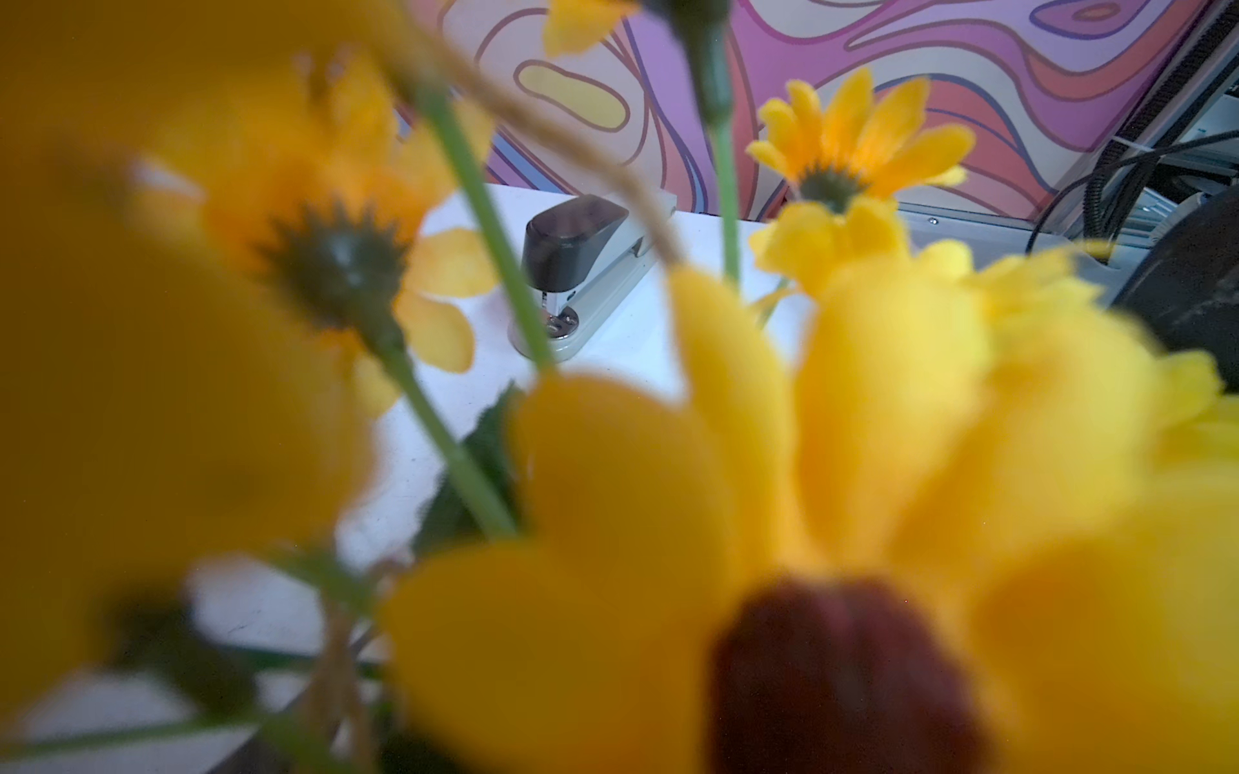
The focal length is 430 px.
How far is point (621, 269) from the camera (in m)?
0.261
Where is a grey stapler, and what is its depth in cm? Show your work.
Position in the image: (587, 259)
Edges: (567, 201), (607, 317)
Apparent span = sqrt((607 - 567)^2 + (317 - 201)^2) = 123 px
Actual span: about 6.2 cm
Distance from the camera = focal length * actual span / apparent span = 430 * 6.2 / 123 = 21.7 cm
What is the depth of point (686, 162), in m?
0.402
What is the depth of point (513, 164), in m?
0.391
